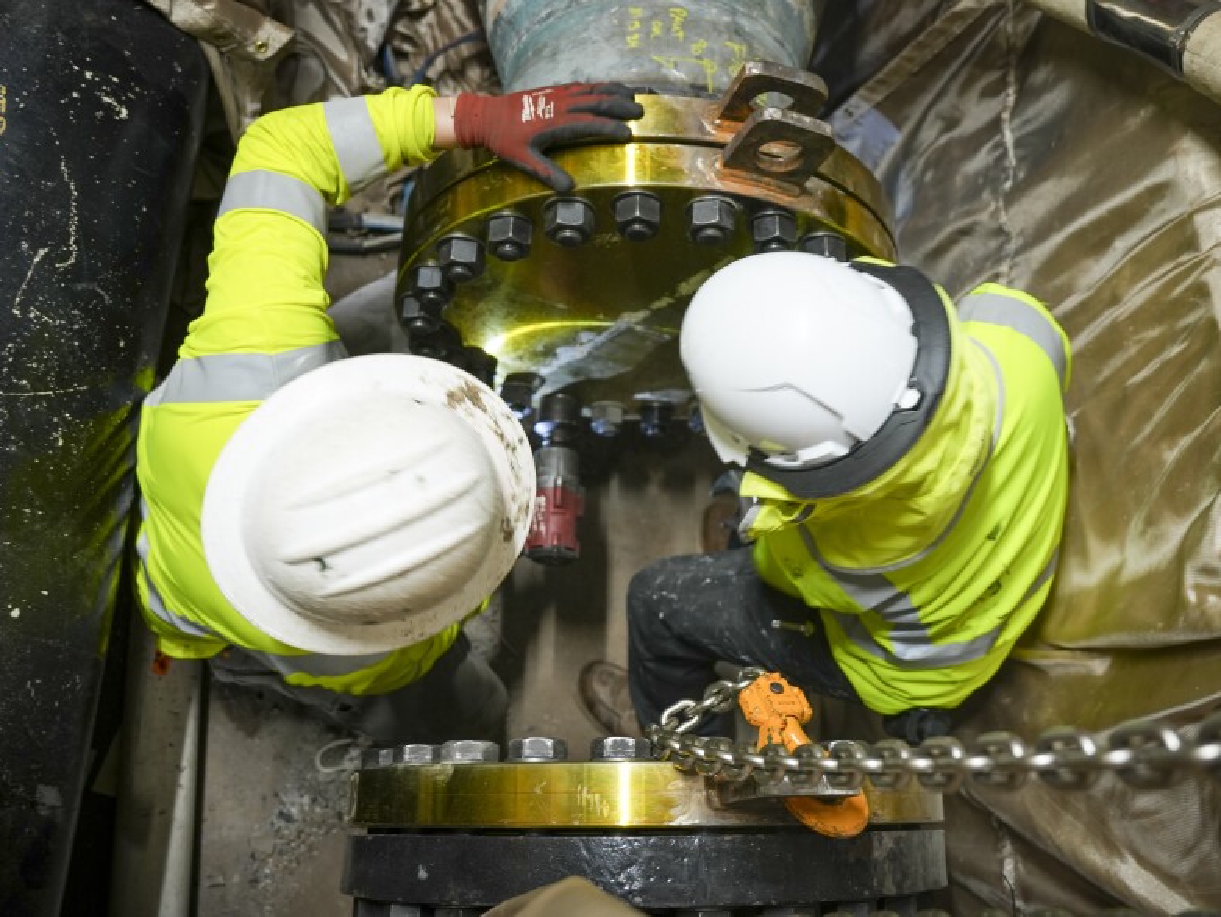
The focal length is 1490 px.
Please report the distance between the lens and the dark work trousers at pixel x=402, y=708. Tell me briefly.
188 centimetres from the camera.
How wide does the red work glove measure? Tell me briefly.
Just about 11 centimetres.
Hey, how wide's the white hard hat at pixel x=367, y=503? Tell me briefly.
Roughly 27 centimetres.
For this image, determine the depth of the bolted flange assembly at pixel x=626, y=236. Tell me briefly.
Somewhere near 167 centimetres.
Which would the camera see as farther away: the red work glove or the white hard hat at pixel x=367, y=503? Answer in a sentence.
That would be the red work glove.
